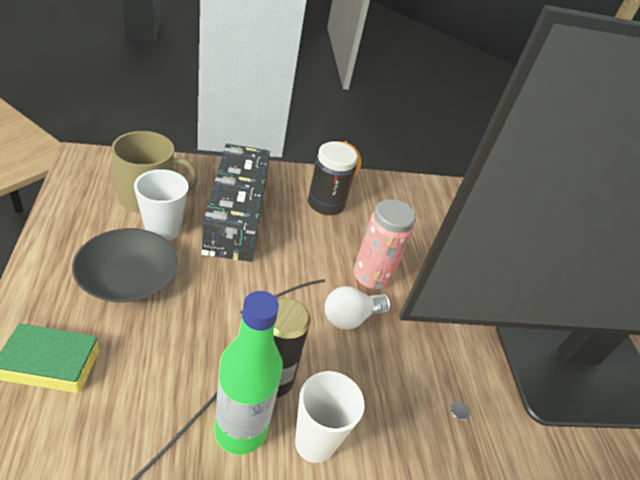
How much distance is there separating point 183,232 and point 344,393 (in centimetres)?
37.8

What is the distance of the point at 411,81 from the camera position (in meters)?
3.164

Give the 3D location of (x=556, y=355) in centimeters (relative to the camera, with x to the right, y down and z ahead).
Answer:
(34.0, 16.6, 74.1)

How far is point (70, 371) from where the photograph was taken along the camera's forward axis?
57.3 centimetres

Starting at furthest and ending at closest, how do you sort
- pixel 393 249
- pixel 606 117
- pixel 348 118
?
pixel 348 118 > pixel 393 249 > pixel 606 117

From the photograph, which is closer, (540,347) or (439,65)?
(540,347)

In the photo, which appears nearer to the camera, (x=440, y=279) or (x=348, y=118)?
(x=440, y=279)

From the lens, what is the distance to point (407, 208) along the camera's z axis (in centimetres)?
71.9

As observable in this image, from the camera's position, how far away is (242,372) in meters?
0.468

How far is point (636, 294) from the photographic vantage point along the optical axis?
61.0cm

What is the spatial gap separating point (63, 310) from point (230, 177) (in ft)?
0.995

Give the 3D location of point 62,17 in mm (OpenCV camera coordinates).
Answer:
(-1467, -1268, 2940)

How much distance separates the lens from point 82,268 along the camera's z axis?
68.9 centimetres

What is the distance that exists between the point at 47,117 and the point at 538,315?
228.1 cm

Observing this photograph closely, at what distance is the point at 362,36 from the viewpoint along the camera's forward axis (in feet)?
11.548

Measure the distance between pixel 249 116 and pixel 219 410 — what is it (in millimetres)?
1818

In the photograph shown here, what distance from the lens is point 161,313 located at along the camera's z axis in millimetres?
683
